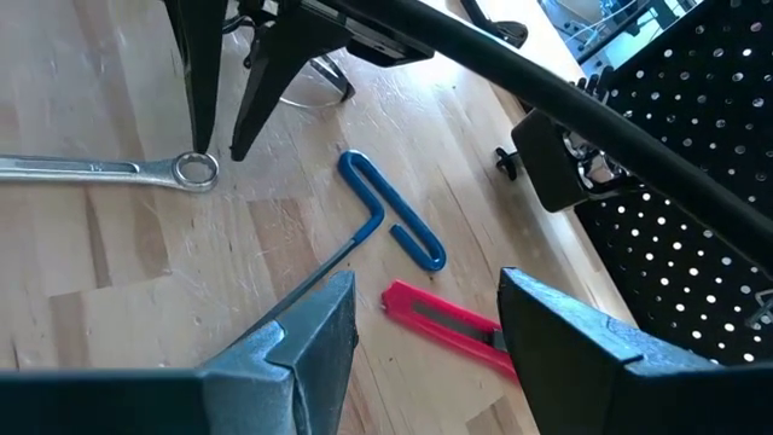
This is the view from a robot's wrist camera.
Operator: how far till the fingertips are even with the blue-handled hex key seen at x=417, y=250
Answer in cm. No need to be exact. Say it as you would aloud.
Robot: Fifteen centimetres
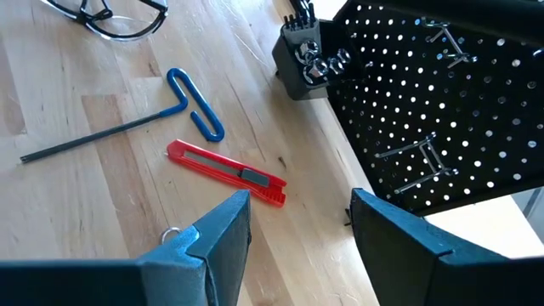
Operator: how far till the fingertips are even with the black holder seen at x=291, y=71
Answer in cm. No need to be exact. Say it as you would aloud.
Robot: Twenty-seven centimetres
